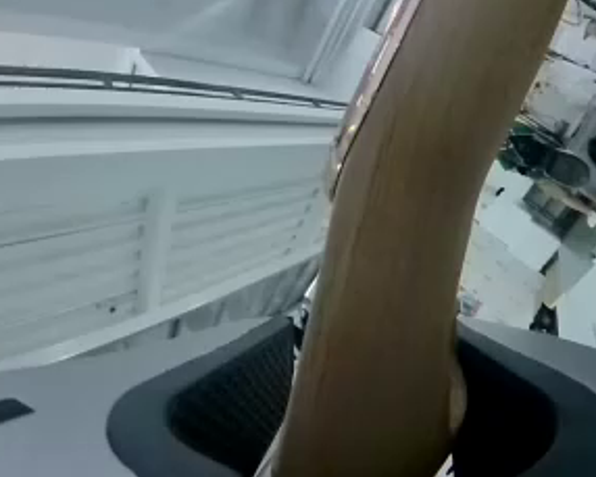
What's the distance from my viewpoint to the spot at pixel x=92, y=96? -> 1.47 m
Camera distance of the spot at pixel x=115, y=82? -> 2.36 m
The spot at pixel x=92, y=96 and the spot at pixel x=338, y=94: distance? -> 4.19 m
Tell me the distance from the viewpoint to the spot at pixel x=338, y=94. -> 4.88 m
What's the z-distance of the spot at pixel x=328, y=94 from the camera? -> 5.03 m
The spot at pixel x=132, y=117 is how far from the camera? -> 1.64 m
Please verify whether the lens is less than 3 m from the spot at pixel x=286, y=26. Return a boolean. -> false
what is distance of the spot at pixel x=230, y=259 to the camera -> 3.27 m
